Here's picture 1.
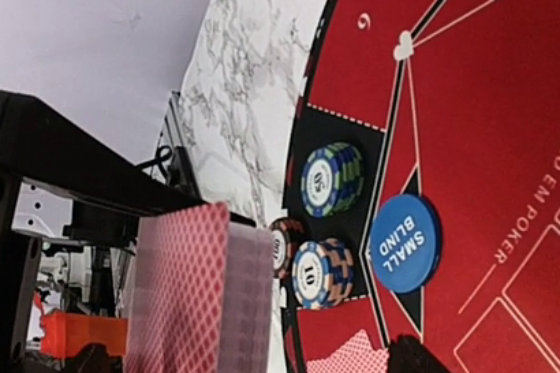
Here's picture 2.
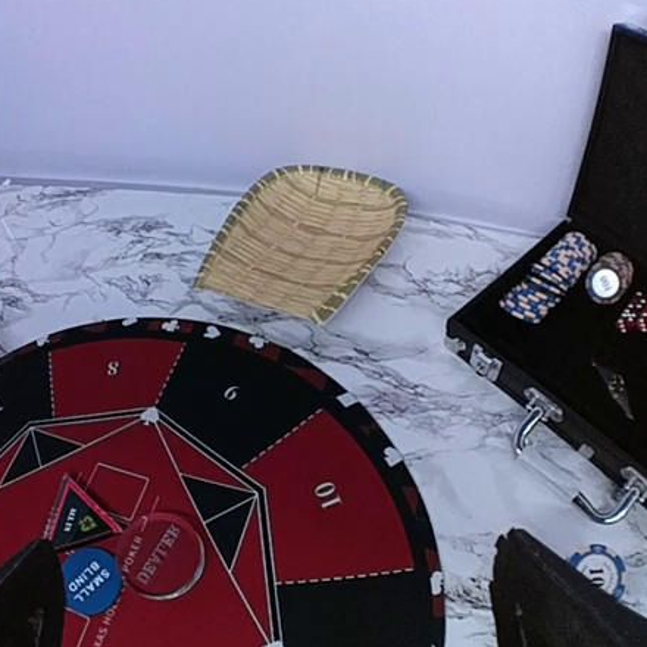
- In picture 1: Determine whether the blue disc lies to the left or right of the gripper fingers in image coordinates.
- Right.
